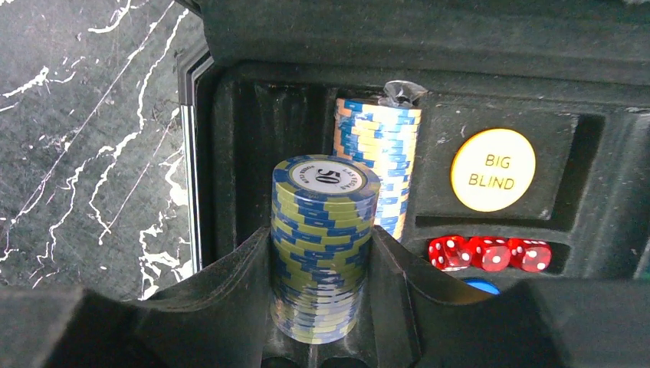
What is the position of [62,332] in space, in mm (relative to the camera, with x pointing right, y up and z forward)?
(-26, -14, 33)

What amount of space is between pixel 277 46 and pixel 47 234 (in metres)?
0.185

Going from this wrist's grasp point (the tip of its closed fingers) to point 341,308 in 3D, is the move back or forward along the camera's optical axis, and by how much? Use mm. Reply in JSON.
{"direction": "back", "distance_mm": 22}

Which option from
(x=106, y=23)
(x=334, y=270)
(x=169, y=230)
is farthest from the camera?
(x=169, y=230)

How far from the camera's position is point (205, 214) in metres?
0.149

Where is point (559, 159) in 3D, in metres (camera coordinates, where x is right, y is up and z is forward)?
(0.137, 0.017, 0.193)

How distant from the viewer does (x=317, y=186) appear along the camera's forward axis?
114 mm

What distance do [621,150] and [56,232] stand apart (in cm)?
33.8

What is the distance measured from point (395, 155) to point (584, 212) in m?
0.126

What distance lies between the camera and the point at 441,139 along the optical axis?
0.186 m

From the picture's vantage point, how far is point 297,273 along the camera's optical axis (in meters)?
0.119

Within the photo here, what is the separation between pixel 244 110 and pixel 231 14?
5.0 centimetres

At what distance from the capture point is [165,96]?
175 mm

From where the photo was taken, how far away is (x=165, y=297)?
6.7cm

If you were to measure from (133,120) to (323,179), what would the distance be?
123mm

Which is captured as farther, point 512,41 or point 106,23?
point 106,23

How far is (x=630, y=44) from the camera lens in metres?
0.121

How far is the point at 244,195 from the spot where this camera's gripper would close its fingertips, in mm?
47

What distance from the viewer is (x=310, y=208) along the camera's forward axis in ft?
0.351

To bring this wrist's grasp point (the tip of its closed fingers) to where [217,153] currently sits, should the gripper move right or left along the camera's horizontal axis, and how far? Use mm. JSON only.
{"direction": "left", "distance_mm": 47}

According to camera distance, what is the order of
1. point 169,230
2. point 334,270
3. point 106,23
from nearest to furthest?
point 334,270, point 106,23, point 169,230

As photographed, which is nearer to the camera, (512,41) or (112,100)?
(512,41)

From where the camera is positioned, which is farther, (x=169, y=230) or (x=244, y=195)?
(x=169, y=230)

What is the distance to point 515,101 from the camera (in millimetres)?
162

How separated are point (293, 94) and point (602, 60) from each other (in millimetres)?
128

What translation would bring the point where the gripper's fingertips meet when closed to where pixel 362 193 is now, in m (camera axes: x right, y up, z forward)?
(0.015, 0.017, -0.036)

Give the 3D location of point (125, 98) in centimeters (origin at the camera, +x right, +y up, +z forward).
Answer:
(-10.6, 4.7, 17.4)
